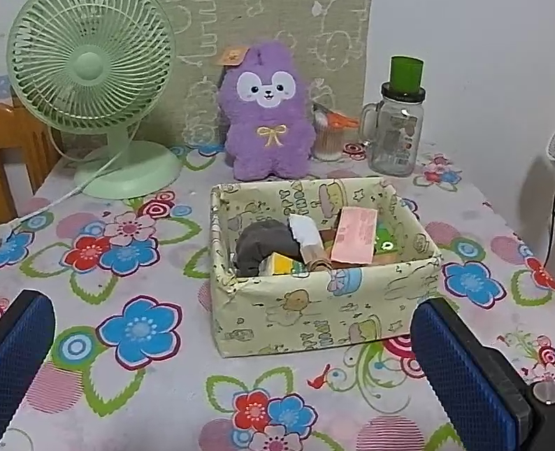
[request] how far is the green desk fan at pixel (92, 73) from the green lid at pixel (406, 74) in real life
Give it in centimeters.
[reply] roughly 44.7 cm
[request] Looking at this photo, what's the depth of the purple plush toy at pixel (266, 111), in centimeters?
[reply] That's 62.7 cm.
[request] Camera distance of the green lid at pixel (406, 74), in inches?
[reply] That's 23.8 in.
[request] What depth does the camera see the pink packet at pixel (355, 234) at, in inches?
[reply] 16.7 in or so.
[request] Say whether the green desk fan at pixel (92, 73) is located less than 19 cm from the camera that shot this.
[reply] No
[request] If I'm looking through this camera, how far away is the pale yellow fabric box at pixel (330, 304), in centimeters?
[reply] About 35.0 cm.
